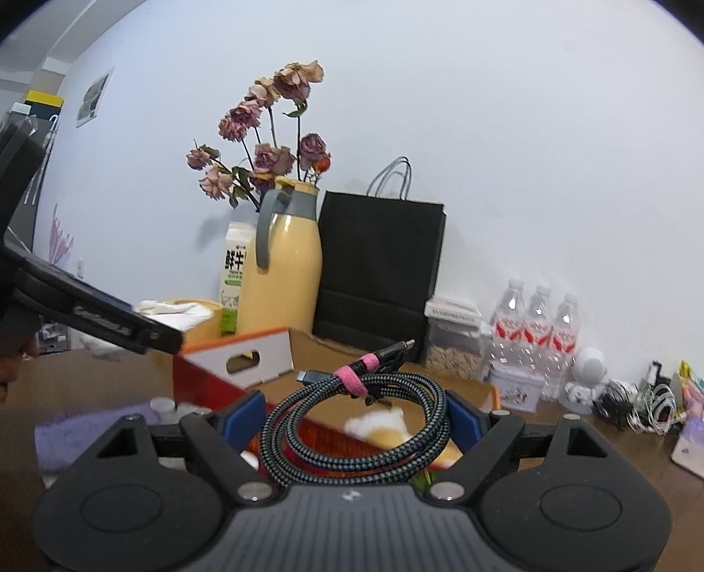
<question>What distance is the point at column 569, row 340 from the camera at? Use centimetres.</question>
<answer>approx. 54.4 centimeters</answer>
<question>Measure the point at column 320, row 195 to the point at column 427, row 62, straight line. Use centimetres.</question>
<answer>approx. 45.3 centimeters</answer>
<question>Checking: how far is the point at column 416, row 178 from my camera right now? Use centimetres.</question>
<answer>approx. 67.1 centimeters</answer>
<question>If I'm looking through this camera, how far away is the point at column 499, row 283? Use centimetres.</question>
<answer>approx. 63.8 centimeters</answer>
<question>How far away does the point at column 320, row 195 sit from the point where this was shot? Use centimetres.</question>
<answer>approx. 74.0 centimeters</answer>
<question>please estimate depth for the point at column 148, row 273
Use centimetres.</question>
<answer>approx. 98.9 centimeters</answer>
